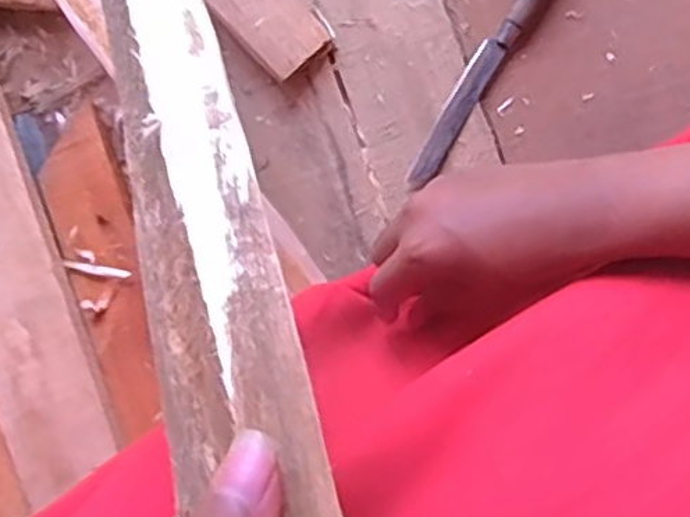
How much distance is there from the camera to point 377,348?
48.1 cm

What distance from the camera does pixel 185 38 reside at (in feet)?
1.017

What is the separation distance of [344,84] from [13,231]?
0.220 meters

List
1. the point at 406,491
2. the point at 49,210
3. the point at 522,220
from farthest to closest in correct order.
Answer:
1. the point at 49,210
2. the point at 522,220
3. the point at 406,491

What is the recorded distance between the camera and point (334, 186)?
55.0 cm

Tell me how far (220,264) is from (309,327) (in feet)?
0.668

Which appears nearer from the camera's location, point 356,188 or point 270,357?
point 270,357

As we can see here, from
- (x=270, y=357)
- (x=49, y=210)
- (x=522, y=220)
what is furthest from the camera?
(x=49, y=210)

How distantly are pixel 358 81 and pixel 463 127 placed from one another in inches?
3.15

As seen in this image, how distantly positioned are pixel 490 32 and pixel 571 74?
6.2 centimetres

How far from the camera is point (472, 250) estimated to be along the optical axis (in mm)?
408

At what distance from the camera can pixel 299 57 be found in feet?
1.787

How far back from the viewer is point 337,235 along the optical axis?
54.6cm

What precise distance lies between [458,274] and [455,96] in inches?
6.64

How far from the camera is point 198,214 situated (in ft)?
0.923

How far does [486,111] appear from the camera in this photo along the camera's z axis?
1.761 ft

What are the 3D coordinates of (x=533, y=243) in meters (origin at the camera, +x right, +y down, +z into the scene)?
(0.094, -0.007, 0.401)

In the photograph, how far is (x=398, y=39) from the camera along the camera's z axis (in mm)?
550

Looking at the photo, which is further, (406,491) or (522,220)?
(522,220)

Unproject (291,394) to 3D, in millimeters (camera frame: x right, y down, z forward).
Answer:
(-15, 40, 259)

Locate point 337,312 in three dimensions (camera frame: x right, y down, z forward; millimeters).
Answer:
(-3, 30, 483)

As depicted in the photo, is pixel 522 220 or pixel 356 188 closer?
pixel 522 220

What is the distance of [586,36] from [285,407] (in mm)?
388
